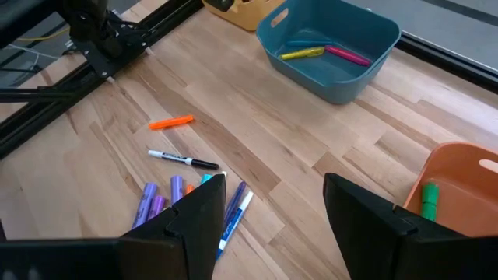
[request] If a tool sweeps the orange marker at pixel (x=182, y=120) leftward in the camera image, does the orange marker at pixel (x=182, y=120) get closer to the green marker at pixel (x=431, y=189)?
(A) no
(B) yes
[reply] (A)
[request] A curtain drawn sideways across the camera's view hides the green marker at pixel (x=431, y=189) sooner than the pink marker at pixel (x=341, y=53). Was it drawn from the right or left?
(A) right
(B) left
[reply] (A)
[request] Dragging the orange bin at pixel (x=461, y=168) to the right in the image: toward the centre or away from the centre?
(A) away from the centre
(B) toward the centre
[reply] (A)
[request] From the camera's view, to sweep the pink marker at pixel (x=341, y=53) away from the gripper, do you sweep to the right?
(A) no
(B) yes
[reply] (B)
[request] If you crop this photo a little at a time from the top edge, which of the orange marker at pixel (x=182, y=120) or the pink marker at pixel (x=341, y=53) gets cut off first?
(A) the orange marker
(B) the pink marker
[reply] (B)
